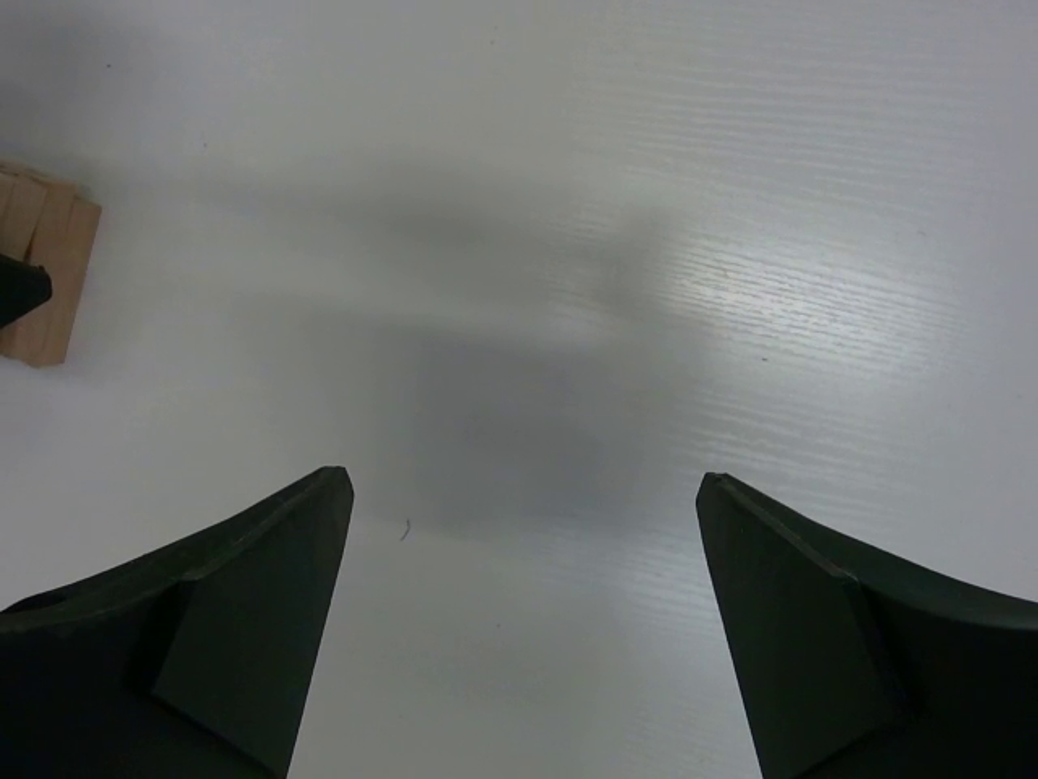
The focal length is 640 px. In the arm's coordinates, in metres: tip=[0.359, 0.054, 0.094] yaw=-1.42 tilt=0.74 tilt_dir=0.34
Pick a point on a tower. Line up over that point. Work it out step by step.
Tower: pixel (70, 268)
Where the gripper would land: (566, 415)
Gap right in the picture ~ -0.210 m
Gap up in the picture ~ 0.060 m
Picture right, in the arm's axes = (cos(yaw), sin(yaw)) = (cos(-1.42), sin(-1.42)) = (0.150, -0.989)
Picture up, in the arm's axes = (-sin(yaw), cos(yaw)) = (0.989, 0.150)
Move = gap right * picture right + gap up * picture up = -0.210 * (0.150, -0.989) + 0.060 * (0.989, 0.150) = (0.028, 0.217) m
Target = tip + move = (0.359, 0.054) + (0.028, 0.217) = (0.387, 0.271) m
Distance to move = sqrt(0.028**2 + 0.217**2) = 0.219 m
Lined up already (within 0.02 m)? 0.219 >= 0.02, so no
